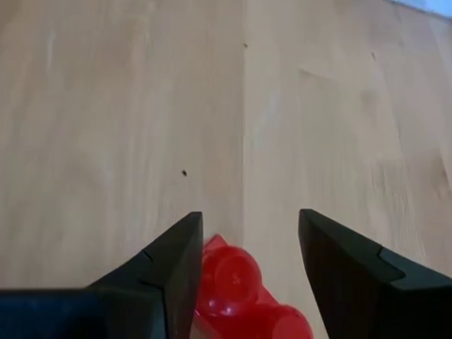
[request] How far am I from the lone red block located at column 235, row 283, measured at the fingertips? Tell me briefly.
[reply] The fingertips are 0.027 m from the lone red block located at column 235, row 283.
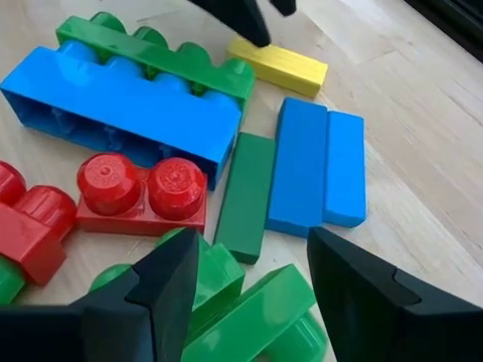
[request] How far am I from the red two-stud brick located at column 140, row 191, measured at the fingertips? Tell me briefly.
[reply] The fingertips are 0.074 m from the red two-stud brick located at column 140, row 191.
